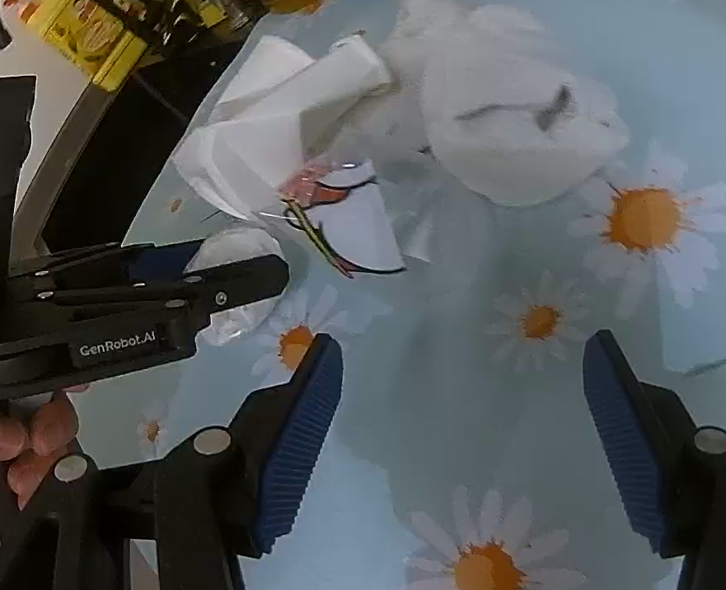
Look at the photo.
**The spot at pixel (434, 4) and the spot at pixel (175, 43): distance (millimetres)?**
About 493 millimetres

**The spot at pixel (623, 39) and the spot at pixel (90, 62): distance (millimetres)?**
About 786 millimetres

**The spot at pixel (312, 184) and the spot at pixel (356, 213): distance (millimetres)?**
About 18 millimetres

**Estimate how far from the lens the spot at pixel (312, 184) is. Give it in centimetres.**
About 16.7 centimetres

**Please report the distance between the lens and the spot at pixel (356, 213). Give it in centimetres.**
About 16.8 centimetres

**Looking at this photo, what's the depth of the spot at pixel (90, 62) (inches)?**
About 26.4 inches

